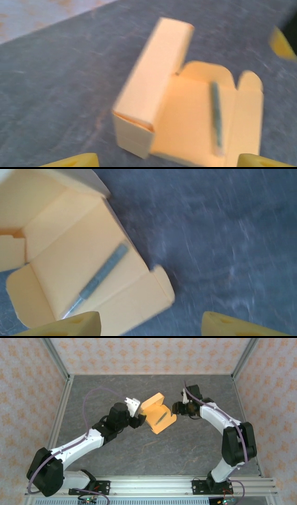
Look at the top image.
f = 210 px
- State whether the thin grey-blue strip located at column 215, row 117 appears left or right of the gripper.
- Right.
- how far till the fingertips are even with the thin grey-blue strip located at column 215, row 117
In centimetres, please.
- Approx. 18.7 cm.
